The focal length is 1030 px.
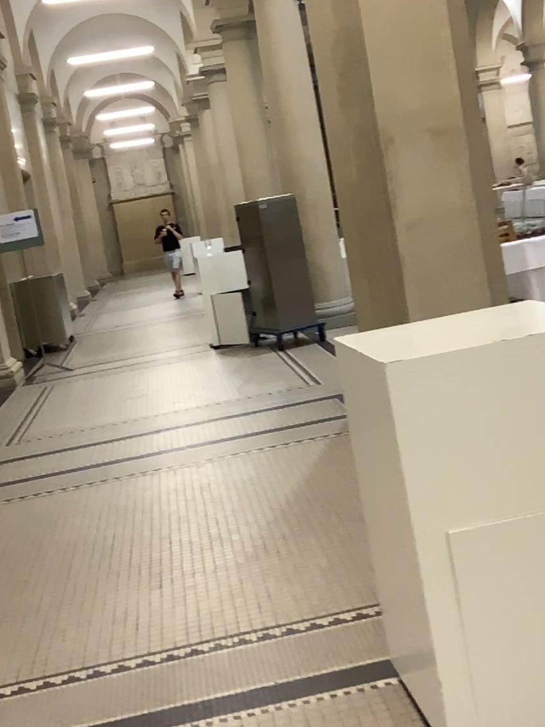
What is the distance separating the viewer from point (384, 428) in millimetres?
2530

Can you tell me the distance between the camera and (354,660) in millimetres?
3166

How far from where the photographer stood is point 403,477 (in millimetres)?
2462

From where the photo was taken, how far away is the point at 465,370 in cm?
241

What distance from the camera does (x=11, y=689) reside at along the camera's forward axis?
11.1 ft

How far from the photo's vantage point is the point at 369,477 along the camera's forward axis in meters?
2.75

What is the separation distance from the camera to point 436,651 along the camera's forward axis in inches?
98.4

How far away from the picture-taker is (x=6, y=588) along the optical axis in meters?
4.37

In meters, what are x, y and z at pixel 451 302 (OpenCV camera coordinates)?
(0.55, -0.19, 3.16)

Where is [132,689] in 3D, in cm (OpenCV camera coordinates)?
(-43, 100, 324)

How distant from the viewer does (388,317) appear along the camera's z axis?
3.18 metres
